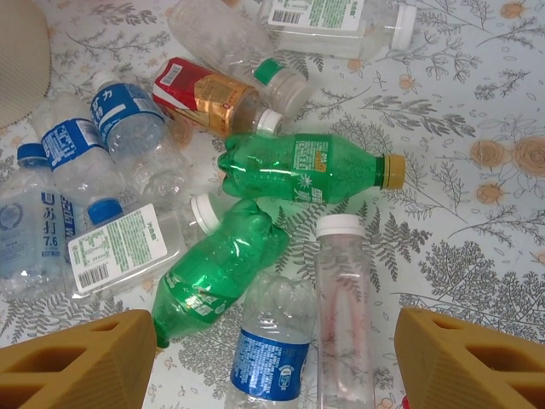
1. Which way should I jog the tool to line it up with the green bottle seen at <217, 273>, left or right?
left
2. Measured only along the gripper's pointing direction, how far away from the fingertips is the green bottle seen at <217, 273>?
14.8 cm
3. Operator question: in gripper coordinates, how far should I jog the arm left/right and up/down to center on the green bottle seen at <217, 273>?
4.5 cm left; 9.7 cm down
